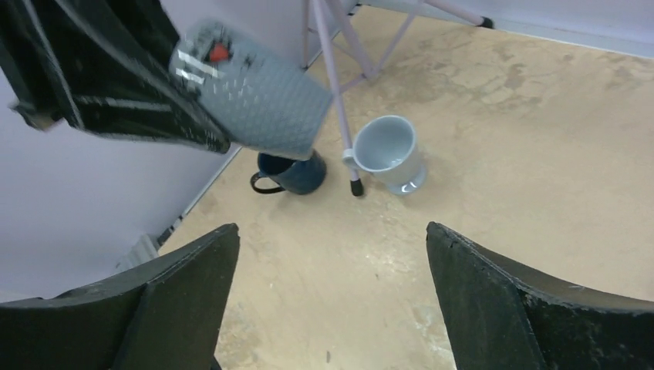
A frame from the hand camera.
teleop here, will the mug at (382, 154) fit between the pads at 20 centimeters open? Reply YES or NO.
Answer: YES
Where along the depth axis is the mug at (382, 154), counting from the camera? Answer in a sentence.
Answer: The camera's distance to the mug at (382, 154) comes out to 48.5 centimeters.
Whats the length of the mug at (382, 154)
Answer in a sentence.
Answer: The maximum extent of the mug at (382, 154) is roughly 11.8 centimeters.
